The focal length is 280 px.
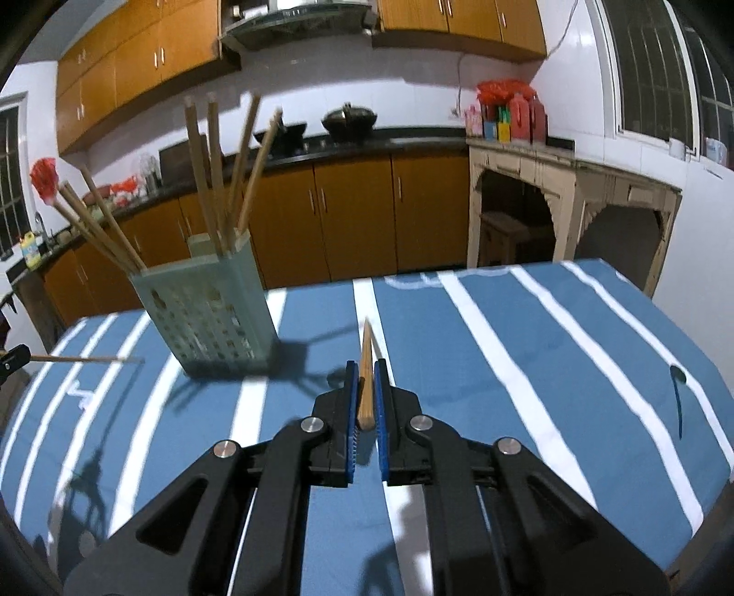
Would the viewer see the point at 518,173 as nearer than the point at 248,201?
No

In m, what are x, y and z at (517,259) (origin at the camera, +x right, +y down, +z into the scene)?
(0.691, -0.176, 1.162)

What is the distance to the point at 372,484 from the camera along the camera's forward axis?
184mm

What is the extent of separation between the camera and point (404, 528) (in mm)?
150

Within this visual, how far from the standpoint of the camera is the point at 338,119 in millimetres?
1325

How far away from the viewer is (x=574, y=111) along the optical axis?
1095mm

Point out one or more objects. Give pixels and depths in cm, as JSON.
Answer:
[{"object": "pale wooden side table", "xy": [551, 184], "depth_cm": 68.5}]

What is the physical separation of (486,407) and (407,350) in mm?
111

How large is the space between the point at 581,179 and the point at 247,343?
0.869 meters

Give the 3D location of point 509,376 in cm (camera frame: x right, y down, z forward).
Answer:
(14.8, 8.2, 25.9)

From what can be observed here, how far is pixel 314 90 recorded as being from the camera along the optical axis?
148.5 centimetres

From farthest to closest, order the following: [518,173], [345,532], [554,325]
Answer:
[518,173], [554,325], [345,532]

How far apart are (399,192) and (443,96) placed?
96.7cm

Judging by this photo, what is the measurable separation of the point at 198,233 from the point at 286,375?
143.3 centimetres

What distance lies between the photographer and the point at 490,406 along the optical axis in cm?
23.3

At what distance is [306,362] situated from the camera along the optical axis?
1.004 feet

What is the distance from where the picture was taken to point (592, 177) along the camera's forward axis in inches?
22.13

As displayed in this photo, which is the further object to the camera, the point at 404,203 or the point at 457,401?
the point at 404,203
